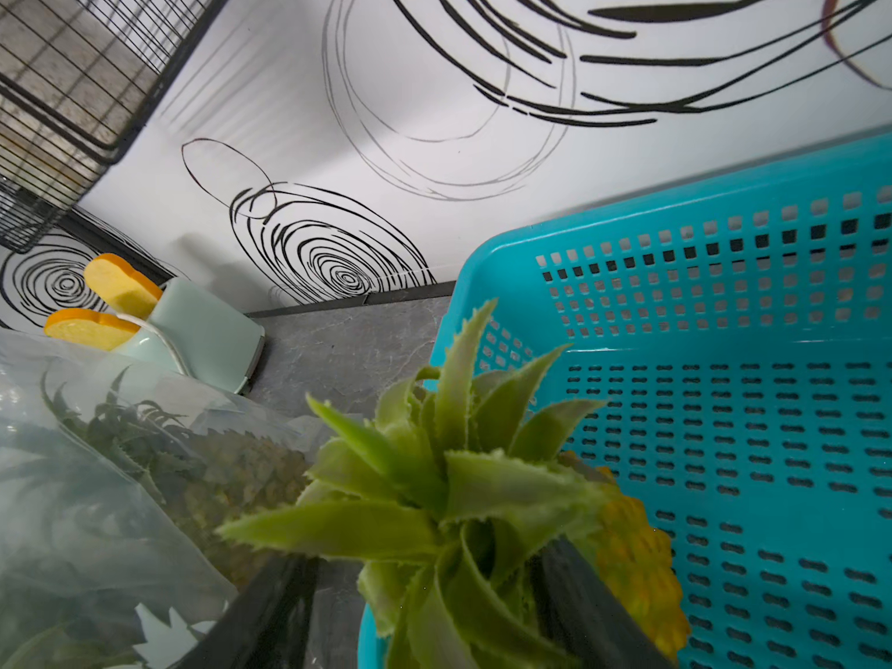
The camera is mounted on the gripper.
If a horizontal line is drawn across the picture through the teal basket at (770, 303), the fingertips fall below it.
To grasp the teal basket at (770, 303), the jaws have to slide right.
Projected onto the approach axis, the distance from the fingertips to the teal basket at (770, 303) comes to 14.6 centimeters.
